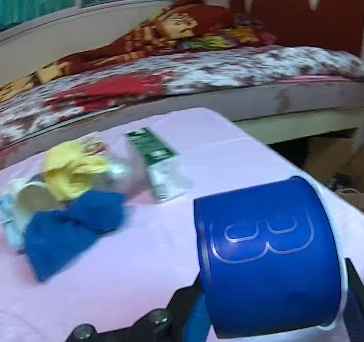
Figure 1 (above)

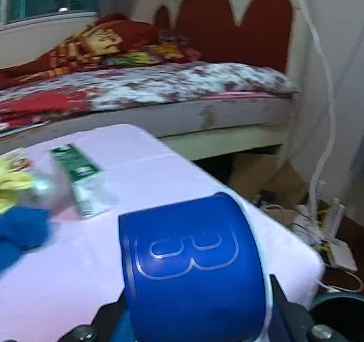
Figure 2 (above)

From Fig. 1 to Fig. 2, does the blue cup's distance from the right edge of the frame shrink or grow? grow
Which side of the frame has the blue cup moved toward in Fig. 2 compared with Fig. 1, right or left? left
